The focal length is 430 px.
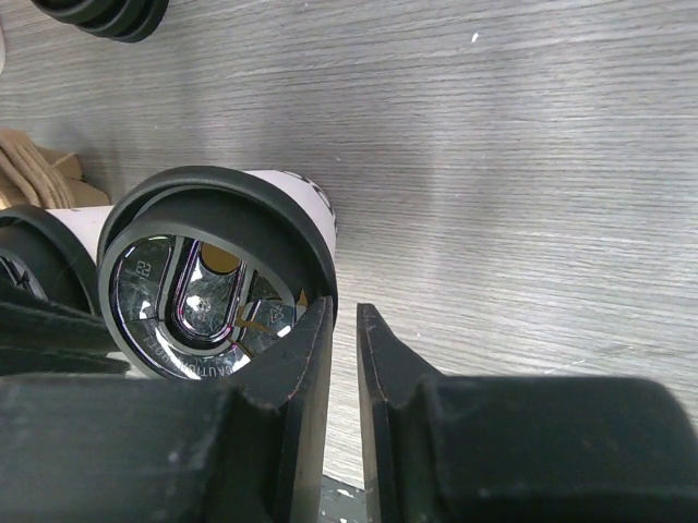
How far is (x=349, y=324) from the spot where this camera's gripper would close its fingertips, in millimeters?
124

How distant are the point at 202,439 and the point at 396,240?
0.212 metres

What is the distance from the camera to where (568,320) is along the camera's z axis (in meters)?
0.211

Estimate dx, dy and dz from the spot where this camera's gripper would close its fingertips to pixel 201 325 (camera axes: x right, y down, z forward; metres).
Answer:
(-0.052, 0.006, 0.007)

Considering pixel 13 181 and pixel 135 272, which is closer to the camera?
pixel 135 272

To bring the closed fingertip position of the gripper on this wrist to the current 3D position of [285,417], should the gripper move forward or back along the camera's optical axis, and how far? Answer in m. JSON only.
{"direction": "back", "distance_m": 0.096}

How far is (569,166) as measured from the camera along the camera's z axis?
0.193 m

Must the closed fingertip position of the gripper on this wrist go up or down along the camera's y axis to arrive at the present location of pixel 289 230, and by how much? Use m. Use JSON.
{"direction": "up", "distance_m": 0.028}

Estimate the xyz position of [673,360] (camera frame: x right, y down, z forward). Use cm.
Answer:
(14.9, 4.6, 19.6)

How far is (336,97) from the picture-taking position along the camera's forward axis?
23.3cm

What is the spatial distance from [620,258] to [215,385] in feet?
0.682

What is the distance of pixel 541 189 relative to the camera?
7.90 inches

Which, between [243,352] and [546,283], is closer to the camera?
[243,352]

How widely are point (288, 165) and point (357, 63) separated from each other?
71mm

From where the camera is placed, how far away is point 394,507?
64mm

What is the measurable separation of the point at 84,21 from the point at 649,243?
332mm

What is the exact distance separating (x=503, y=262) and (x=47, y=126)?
376 millimetres

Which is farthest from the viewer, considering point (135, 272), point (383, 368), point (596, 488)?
point (135, 272)

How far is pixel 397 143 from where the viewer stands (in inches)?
8.86

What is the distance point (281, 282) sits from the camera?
0.135 meters

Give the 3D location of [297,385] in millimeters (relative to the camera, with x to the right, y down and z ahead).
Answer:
(-9, 22, 76)

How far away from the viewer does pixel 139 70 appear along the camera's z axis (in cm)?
29.2

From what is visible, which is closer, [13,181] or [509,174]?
[509,174]

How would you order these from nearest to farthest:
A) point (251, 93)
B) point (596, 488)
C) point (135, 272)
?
point (596, 488), point (135, 272), point (251, 93)

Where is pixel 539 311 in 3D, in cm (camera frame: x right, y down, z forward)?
(9.6, 2.6, 21.7)

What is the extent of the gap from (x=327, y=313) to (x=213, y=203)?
0.052m

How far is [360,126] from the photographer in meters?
0.232
